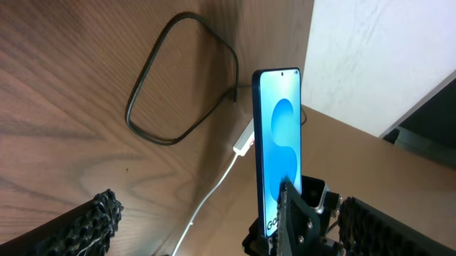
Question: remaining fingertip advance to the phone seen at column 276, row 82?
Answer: 12.8 cm

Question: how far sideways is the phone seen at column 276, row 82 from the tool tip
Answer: Right by 4.1 cm

